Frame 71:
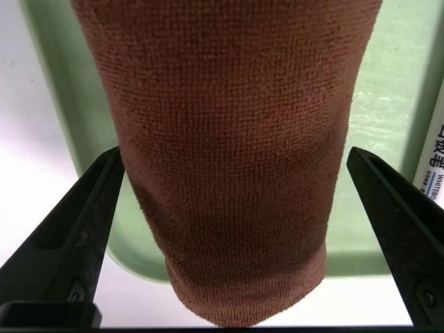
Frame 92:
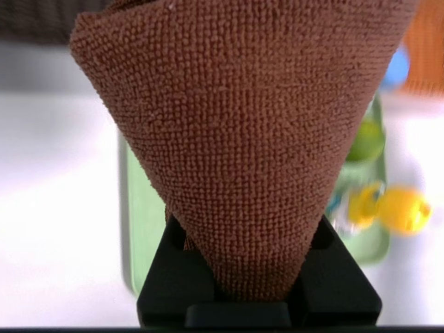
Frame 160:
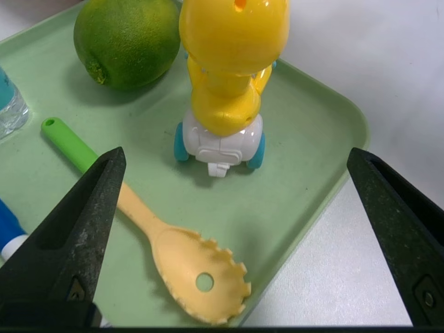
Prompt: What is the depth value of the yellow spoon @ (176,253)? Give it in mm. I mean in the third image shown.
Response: 164 millimeters

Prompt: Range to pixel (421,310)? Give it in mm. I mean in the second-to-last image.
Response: 506 millimeters

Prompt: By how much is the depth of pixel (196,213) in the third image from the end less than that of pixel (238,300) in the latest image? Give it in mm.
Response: 71 millimeters

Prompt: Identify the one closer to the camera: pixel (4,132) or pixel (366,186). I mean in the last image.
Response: Pixel (366,186)

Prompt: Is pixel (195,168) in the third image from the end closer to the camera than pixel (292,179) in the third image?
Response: Yes

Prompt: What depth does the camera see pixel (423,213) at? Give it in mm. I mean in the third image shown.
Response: 88 millimeters

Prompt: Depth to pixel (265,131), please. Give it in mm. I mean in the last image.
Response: 226 millimeters

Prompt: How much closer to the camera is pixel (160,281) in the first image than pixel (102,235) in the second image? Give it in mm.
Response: 141 millimeters

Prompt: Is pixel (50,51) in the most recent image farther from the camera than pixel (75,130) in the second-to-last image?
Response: No

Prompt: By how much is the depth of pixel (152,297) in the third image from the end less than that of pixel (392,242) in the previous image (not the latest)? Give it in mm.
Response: 297 millimeters

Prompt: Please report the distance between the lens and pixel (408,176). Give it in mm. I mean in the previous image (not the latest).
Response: 514 millimeters

